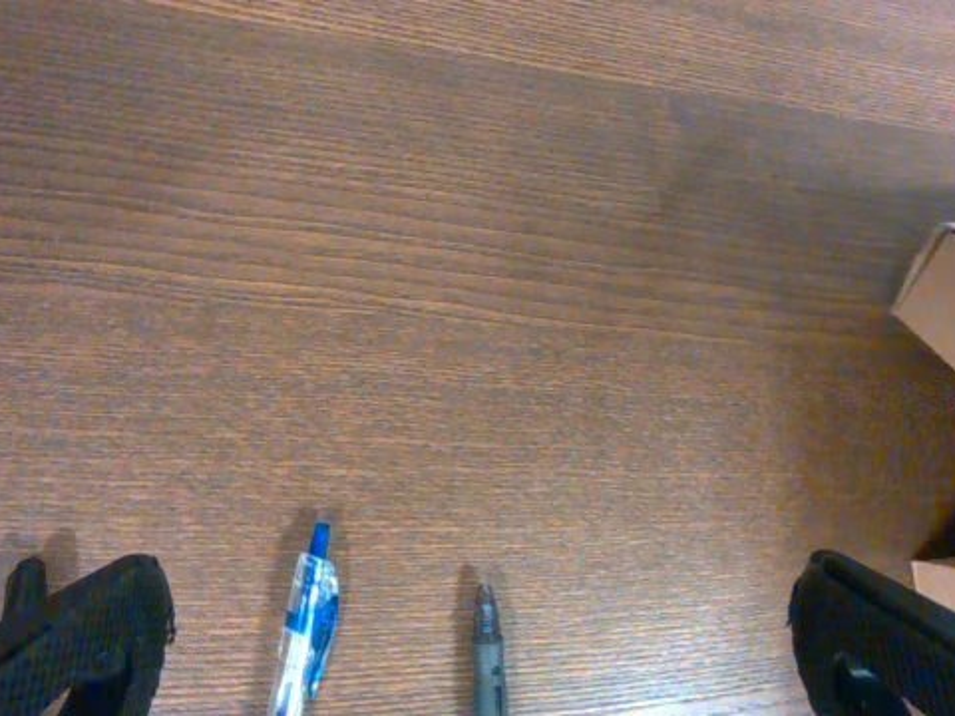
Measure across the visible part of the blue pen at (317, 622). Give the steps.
Real size ≈ 1.6 cm
Edges: (285, 616), (336, 626)
Apparent size = √((336 - 285)² + (626 - 616)²) = 52 px
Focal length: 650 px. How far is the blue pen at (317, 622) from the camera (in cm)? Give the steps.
Distance = focal length × real size / apparent size = 650 × 1.6 / 52 = 20.0 cm
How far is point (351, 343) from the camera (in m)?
0.225
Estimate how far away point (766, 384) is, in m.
0.258
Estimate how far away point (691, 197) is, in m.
0.262
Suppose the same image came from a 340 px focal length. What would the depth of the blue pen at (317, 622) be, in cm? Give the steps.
Distance = focal length × real size / apparent size = 340 × 1.6 / 52 = 10.5 cm
